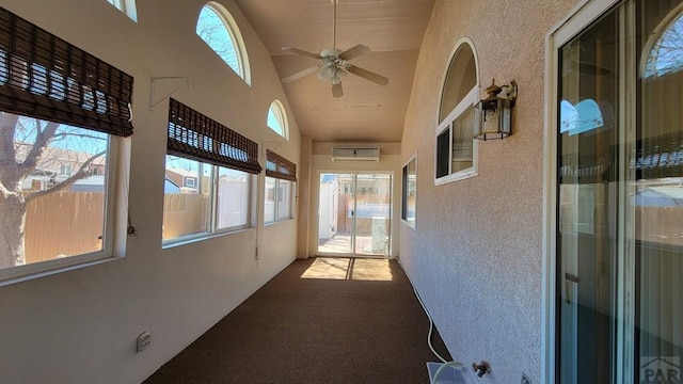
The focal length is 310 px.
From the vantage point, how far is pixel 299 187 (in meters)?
7.14

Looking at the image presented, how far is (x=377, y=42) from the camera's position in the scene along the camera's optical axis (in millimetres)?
4582

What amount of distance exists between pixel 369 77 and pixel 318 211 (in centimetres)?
444

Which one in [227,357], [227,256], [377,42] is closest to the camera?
[227,357]

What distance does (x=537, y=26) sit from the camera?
1374 millimetres

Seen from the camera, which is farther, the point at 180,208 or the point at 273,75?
the point at 273,75

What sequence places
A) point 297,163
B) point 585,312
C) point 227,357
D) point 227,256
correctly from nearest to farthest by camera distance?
point 585,312 → point 227,357 → point 227,256 → point 297,163

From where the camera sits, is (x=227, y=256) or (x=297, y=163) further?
(x=297, y=163)

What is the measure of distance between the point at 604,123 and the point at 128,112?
97.5 inches

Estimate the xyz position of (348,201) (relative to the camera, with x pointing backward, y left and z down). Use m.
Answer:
(-7.45, -0.17, 0.22)

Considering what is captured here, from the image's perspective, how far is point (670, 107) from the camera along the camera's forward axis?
0.78 m

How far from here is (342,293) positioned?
176 inches

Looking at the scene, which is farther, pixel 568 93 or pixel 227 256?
pixel 227 256

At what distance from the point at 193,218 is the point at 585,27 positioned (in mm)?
3185

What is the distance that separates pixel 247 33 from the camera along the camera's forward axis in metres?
4.05

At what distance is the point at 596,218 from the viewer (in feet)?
3.45

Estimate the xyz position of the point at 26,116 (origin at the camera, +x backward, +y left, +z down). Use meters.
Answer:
(-1.46, 1.48, -0.35)

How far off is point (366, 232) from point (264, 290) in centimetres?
339

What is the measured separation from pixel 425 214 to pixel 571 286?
2.91 meters

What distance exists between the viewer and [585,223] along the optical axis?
3.62 feet

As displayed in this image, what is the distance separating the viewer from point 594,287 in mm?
1055

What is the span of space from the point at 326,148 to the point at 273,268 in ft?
10.5

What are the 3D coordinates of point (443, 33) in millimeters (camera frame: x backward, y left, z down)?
(-3322, -1084, -1686)
